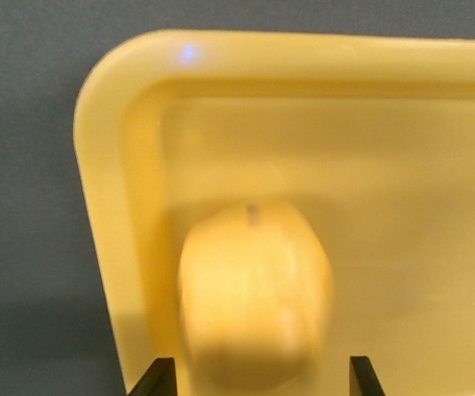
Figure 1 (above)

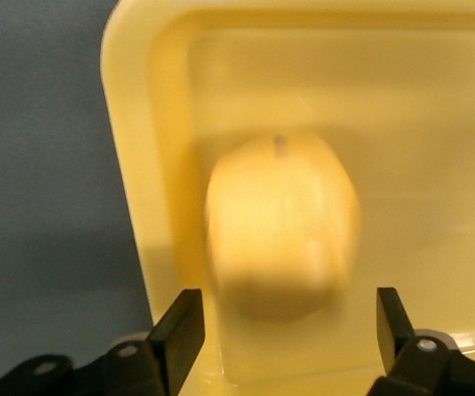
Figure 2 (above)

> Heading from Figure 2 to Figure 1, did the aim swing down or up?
up
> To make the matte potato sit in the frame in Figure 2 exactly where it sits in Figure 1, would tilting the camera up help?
yes
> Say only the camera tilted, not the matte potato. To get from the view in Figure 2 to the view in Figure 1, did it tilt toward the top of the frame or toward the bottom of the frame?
toward the top of the frame
